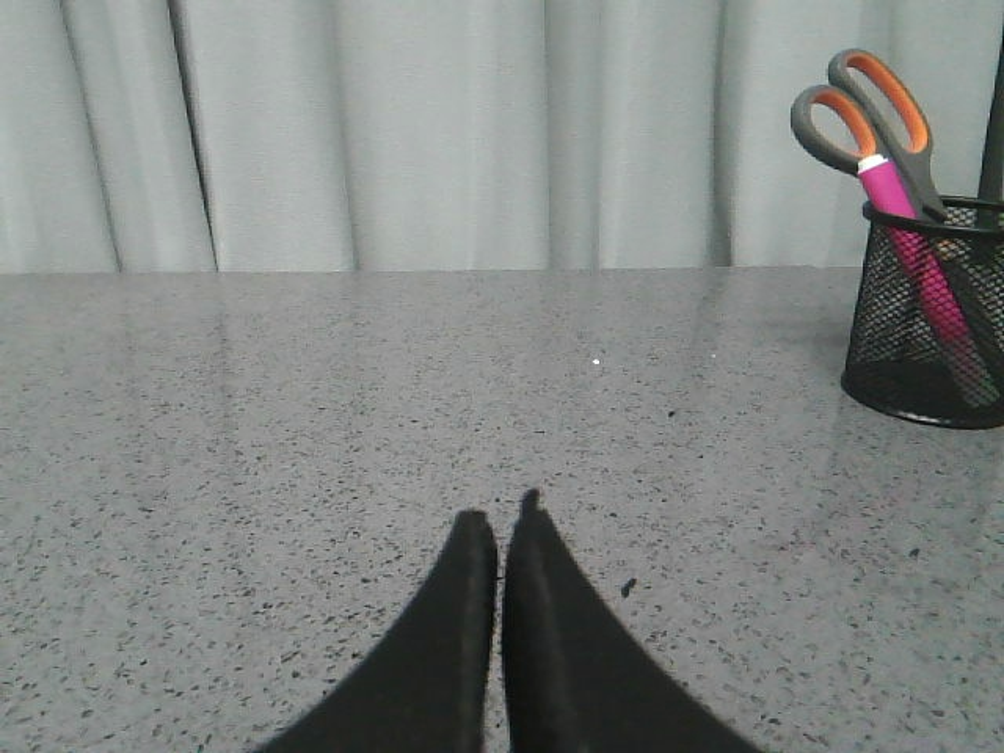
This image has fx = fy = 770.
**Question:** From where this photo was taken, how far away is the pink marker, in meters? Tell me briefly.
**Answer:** Roughly 0.380 m.

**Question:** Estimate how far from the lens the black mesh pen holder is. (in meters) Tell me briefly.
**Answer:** Estimated at 0.377 m.

